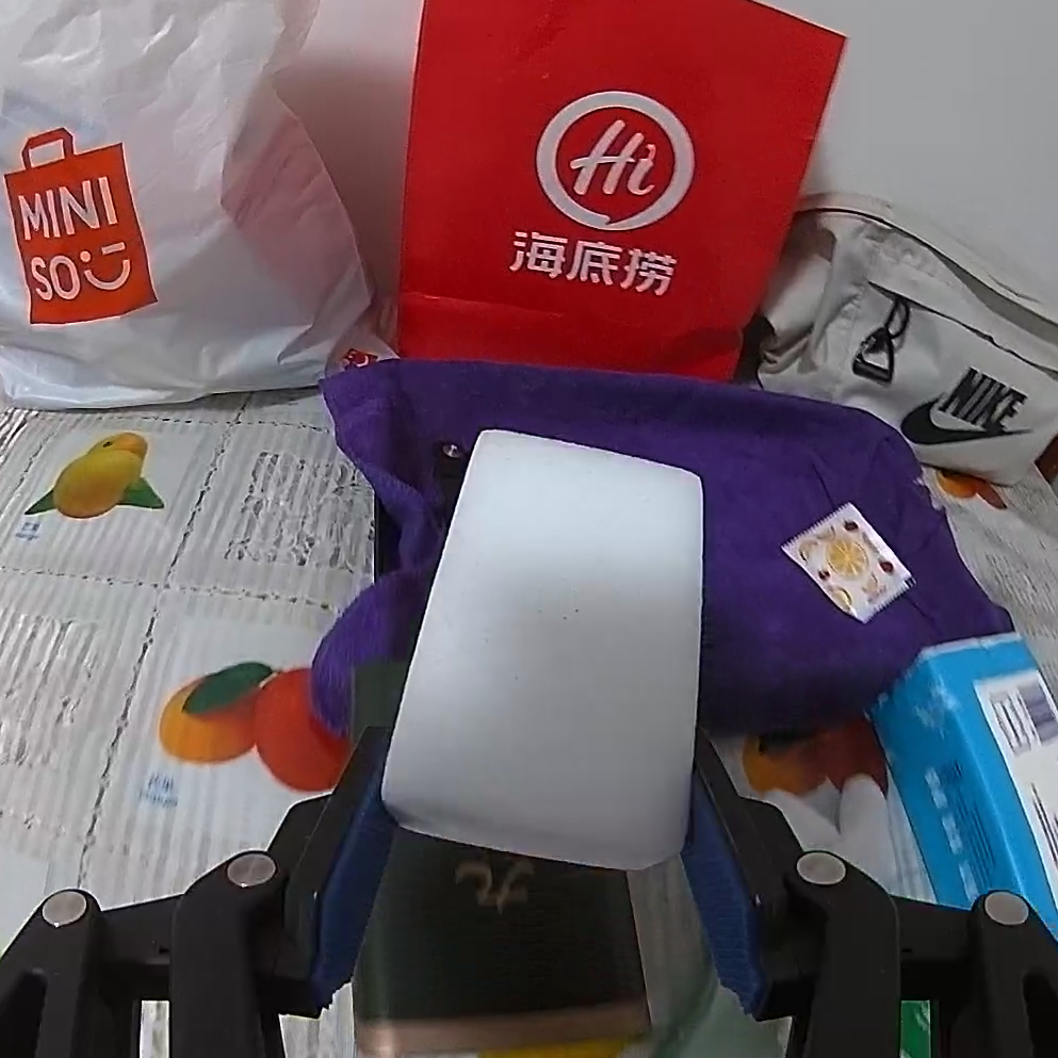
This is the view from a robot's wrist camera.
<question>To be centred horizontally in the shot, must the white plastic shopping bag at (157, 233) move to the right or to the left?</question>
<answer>right</answer>
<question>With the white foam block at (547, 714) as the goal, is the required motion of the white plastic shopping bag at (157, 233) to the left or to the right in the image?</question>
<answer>right</answer>
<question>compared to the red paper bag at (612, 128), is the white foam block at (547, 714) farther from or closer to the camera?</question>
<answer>closer</answer>
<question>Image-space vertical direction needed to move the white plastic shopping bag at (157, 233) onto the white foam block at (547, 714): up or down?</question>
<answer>down</answer>
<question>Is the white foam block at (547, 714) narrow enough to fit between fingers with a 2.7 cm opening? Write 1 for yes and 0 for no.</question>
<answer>0</answer>
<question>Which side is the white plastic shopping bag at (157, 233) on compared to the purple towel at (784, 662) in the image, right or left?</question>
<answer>left</answer>
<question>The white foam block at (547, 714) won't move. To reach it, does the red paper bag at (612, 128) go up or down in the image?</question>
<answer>down</answer>
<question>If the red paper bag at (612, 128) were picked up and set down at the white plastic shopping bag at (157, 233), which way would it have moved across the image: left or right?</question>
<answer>left</answer>
